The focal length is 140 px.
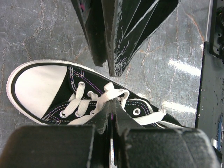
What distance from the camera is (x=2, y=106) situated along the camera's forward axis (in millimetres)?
172

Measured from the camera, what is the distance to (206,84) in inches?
11.62

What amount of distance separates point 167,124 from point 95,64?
0.415ft

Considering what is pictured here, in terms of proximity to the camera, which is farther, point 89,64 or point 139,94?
point 139,94

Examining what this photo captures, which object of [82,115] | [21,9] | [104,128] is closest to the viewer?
[104,128]

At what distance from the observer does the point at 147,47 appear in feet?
0.848

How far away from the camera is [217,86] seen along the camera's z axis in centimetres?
30.4

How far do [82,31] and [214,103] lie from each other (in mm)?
306

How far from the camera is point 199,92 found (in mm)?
287

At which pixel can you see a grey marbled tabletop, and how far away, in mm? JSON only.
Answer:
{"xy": [35, 35], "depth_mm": 196}

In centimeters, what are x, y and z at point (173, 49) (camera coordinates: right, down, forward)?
(12.1, -7.3, 27.9)

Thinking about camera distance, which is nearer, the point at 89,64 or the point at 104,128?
the point at 104,128

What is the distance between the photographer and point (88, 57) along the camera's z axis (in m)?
0.217

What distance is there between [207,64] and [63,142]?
358 millimetres

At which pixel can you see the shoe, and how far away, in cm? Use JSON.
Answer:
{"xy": [84, 79], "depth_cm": 17.8}

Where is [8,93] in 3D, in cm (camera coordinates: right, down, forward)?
(-11.4, 1.0, 14.6)

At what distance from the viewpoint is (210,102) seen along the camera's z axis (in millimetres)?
292

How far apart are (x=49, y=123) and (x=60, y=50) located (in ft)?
0.352

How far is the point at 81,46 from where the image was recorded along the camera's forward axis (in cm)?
21.6
